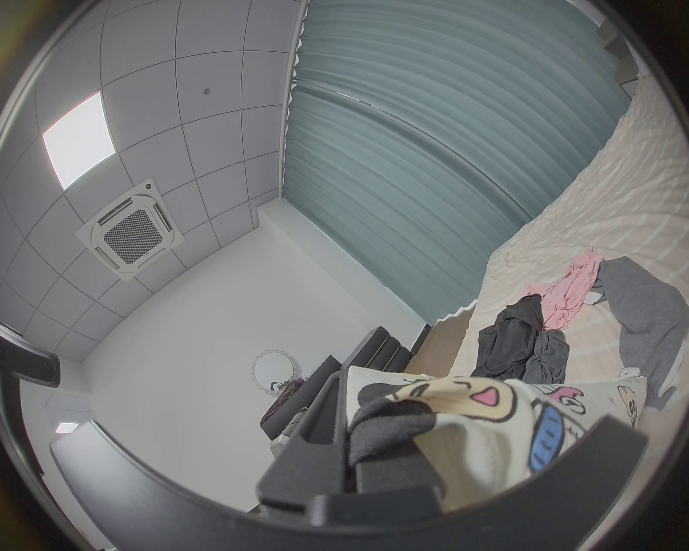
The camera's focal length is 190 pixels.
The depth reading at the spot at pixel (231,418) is 5 ft.
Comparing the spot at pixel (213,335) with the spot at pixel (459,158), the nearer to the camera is the spot at pixel (459,158).
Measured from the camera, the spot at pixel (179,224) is 5 ft away.
